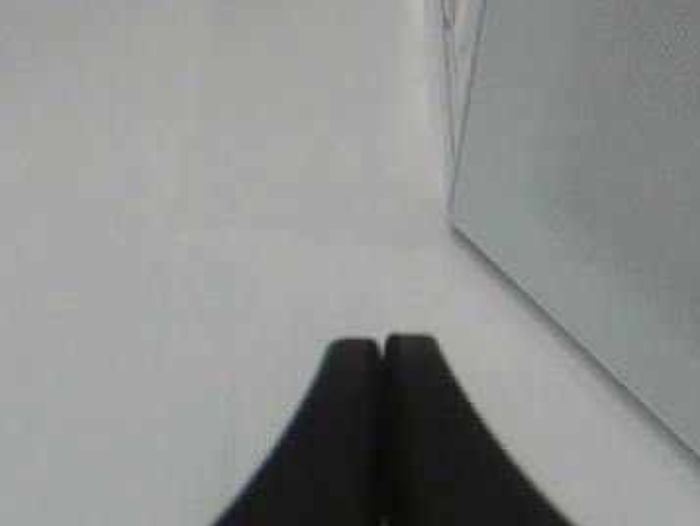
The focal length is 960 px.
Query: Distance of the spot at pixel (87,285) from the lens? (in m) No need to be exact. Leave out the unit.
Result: 0.45
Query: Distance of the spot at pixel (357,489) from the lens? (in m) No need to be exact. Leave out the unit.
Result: 0.09
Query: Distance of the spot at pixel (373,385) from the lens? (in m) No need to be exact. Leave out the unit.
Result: 0.10
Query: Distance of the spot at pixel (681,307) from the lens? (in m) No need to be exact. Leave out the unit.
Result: 0.36
